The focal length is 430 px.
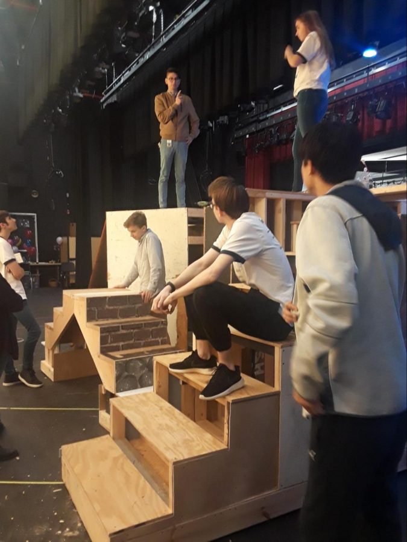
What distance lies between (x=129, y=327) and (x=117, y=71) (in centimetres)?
649

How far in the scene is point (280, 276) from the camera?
80.9 inches

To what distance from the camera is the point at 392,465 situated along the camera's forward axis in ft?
3.35

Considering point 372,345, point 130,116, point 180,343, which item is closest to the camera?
point 372,345

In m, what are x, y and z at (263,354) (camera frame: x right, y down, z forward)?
(0.42, 0.58, 2.99)

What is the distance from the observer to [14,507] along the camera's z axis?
6.98 feet

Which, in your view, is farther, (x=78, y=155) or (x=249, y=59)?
(x=78, y=155)

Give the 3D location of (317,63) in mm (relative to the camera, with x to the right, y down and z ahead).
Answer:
(666, -1213, 2504)

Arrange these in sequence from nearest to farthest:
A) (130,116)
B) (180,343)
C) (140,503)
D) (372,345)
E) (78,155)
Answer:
1. (372,345)
2. (140,503)
3. (180,343)
4. (130,116)
5. (78,155)

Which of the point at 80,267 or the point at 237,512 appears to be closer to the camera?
the point at 237,512

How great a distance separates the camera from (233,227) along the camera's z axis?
2.01 meters

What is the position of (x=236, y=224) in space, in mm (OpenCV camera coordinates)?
(152, -219, 2006)

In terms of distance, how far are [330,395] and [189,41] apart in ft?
19.8

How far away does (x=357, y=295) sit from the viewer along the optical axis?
98 centimetres

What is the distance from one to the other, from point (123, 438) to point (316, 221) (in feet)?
6.28

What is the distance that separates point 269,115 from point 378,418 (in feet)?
26.8

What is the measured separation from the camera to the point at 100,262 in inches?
197

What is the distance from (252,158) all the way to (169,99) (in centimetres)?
519

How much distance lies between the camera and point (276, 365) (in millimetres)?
2014

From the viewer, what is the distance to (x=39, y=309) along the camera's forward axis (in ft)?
26.0

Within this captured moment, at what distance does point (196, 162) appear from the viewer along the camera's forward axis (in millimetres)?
8945

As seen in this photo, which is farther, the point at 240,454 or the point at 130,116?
the point at 130,116

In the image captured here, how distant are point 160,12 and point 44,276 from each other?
25.8 feet
